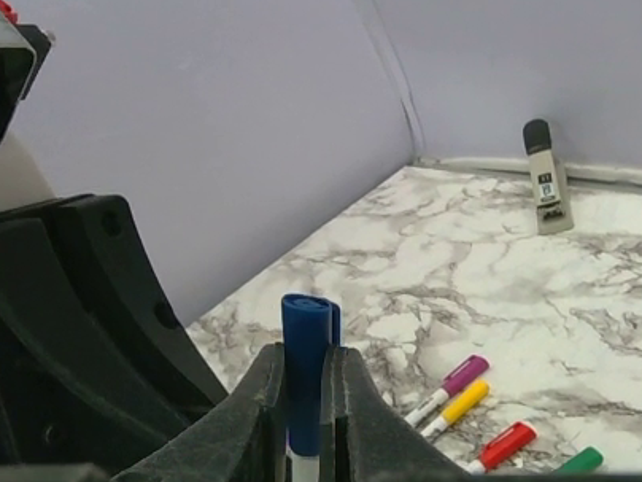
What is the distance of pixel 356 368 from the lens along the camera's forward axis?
0.410 feet

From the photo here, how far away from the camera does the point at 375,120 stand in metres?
0.872

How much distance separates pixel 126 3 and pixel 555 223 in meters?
0.499

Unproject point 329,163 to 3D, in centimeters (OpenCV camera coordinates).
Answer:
(1.2, -10.3, 84.8)

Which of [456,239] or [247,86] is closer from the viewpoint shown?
[456,239]

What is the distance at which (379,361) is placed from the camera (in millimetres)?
541

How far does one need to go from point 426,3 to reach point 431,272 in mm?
324

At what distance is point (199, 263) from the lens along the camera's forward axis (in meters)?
0.779

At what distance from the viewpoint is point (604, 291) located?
19.42 inches

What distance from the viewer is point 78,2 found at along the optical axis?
662 mm

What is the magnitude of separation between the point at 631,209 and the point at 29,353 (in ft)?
1.799

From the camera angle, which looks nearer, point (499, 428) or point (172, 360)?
point (172, 360)

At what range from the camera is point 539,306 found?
1.677 feet

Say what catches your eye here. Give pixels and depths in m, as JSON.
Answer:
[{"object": "purple pen", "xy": [464, 373], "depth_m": 0.469}, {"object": "blue cap", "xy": [309, 323], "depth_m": 0.140}]

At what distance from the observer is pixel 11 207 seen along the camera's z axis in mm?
189

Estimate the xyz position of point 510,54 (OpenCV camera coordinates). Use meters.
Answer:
(0.204, -0.199, 0.677)

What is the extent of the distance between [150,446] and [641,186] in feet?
1.899

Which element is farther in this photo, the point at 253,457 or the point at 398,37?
the point at 398,37
